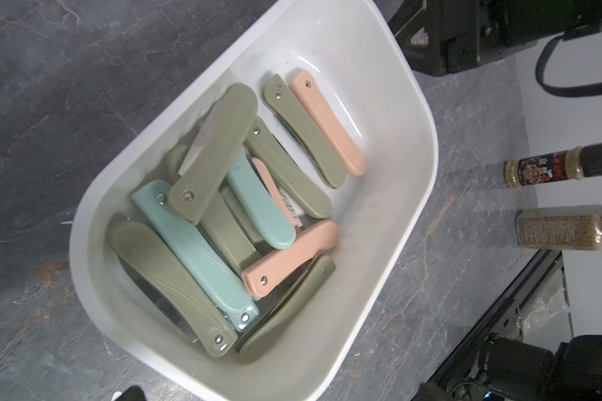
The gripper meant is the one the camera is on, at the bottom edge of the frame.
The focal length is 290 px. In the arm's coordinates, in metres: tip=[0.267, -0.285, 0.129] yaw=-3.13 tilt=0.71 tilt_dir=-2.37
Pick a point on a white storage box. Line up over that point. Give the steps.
White storage box: at (323, 33)
Where the gripper would land: (198, 322)
Error right in the image: about 0.091 m
Error up in the image: about 0.193 m
Image right, in the arm's axes = (cos(yaw), sin(yaw)) = (cos(-3.13), sin(-3.13)) = (-1.000, -0.012)
Image up, in the arm's axes = (-sin(yaw), cos(yaw)) = (0.012, -1.000)
Move = error right * image right + error up * image up = 0.091 * (-1.000, -0.012) + 0.193 * (0.012, -1.000) = (-0.089, -0.194) m
Goal = tip + move = (0.267, -0.285) + (-0.089, -0.194) = (0.178, -0.479) m
Distance to move = sqrt((-0.089)^2 + (-0.194)^2) = 0.213 m
Lined up already (within 0.02 m)? 0.213 >= 0.02, so no
